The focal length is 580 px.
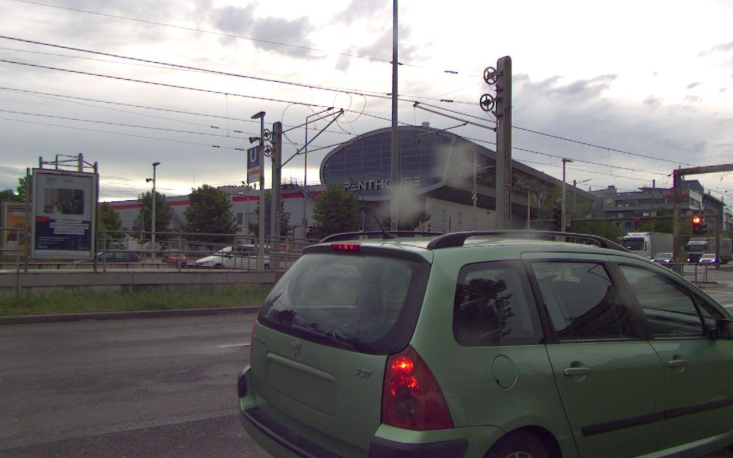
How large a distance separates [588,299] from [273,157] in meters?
26.4

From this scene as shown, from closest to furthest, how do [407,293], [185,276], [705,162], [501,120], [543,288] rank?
1. [407,293]
2. [543,288]
3. [185,276]
4. [501,120]
5. [705,162]

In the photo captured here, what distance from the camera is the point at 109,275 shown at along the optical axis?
491 inches

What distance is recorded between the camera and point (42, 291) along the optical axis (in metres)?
10.6

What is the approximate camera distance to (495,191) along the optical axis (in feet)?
63.7

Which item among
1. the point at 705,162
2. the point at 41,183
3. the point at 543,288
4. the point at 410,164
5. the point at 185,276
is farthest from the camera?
the point at 410,164

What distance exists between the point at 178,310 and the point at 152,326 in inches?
81.6

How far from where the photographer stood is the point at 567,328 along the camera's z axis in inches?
140

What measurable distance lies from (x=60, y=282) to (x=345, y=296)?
37.3 feet

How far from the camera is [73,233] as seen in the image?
12.1 metres

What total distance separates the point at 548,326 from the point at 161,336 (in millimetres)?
6234

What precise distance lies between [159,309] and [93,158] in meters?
40.5

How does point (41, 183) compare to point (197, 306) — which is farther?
point (41, 183)

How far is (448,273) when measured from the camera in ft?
9.42

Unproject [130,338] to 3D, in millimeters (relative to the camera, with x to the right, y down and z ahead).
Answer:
(-3353, 1495, 7861)

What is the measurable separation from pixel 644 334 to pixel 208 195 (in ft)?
252

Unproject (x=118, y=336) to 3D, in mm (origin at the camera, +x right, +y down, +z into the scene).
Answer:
(-3504, 1462, 7799)

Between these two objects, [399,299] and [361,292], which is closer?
[361,292]

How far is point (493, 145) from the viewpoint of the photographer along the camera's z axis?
1956 cm

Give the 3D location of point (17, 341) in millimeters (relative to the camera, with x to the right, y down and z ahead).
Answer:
(-4685, 1457, 7259)

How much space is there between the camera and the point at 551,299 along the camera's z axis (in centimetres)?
361

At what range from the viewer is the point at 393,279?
8.52ft

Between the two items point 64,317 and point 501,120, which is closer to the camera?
point 64,317
